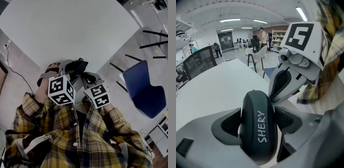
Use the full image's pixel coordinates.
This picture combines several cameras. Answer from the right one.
Depth to point (246, 82), please. Reply in plain English. Its depth is about 21.1 centimetres.
how far apart point (266, 59) and point (247, 43)
Reply in plain English. Just about 260.7 centimetres.
how far between point (266, 66) and point (300, 62)
Reply in plain English. Best guess: 227.0 centimetres.
How much larger is the depth of point (266, 66) than that of point (300, 62)? Reply in plain English. Something like 213.1 centimetres.
Is point (259, 112) further away from the camera than point (266, 59)? no
Which is further off, point (225, 66) or point (247, 43)? Reply in plain English. Point (247, 43), it's more distant.
If you stretched a string from point (225, 66) straight to point (259, 112), how long would it be? Reply in plain English. I get 39.8 centimetres.
